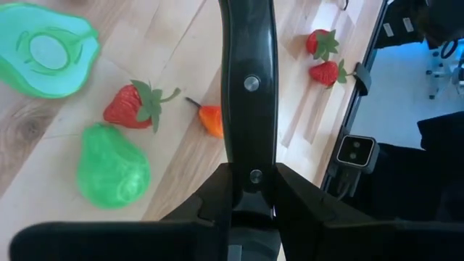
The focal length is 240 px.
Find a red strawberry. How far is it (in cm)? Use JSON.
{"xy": [133, 112], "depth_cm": 15.4}
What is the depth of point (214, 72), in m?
0.223
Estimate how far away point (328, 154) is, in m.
0.354
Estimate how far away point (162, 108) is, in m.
0.195
